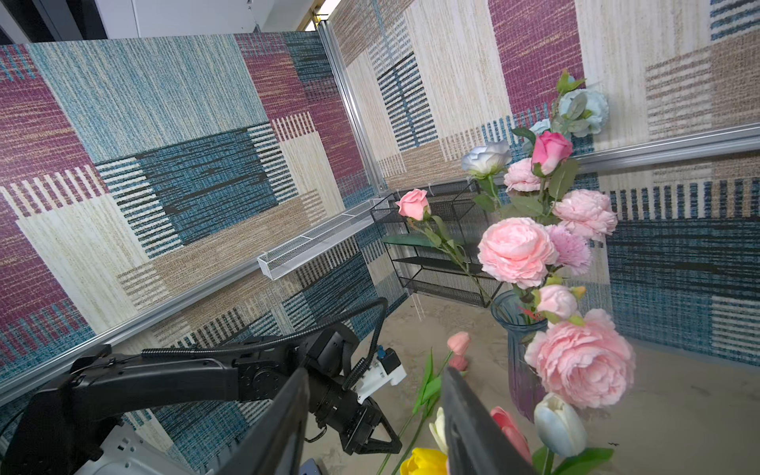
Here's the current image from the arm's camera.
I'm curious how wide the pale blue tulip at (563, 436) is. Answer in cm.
It's about 3.4 centimetres across.
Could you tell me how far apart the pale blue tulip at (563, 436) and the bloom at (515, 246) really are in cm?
Just about 15.3 centimetres.
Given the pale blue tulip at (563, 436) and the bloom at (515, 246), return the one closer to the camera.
The pale blue tulip is nearer.
